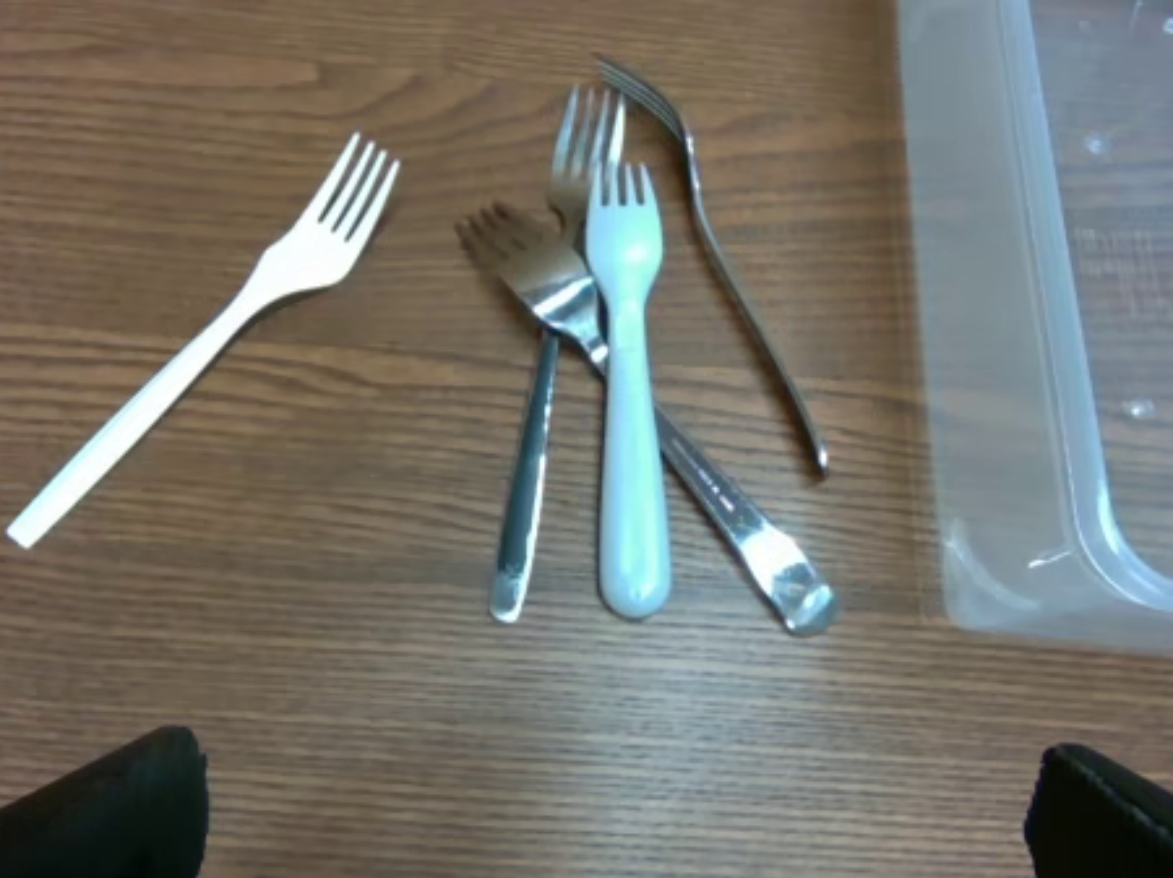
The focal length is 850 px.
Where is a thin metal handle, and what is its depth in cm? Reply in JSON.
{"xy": [520, 532], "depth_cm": 26.8}
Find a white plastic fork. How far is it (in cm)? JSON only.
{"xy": [624, 217], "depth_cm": 28.6}
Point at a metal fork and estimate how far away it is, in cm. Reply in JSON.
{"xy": [624, 79], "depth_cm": 33.3}
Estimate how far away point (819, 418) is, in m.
0.29
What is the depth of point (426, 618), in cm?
25.7
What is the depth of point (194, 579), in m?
0.25
